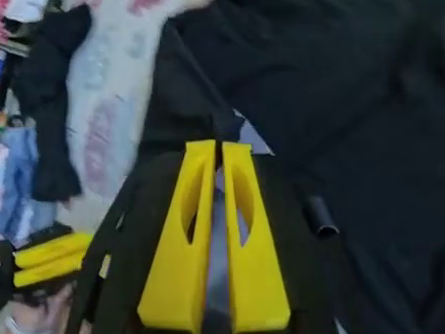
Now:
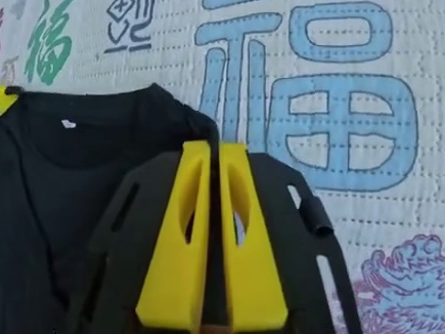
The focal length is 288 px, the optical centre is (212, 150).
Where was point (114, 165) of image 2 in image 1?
[401, 2]
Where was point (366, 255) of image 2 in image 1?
out of view
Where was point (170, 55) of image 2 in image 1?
out of view
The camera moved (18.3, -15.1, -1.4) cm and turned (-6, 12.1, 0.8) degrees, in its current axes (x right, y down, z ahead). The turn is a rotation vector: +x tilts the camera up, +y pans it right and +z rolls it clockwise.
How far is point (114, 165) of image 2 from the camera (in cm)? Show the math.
Match in image 1: (401, 2)
Lens distortion: too large to triangulate
Estimated depth ~ 21.1 cm
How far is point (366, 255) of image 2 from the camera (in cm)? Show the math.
Match in image 1: out of view, so can't triangulate
Estimated depth ~ 13.6 cm
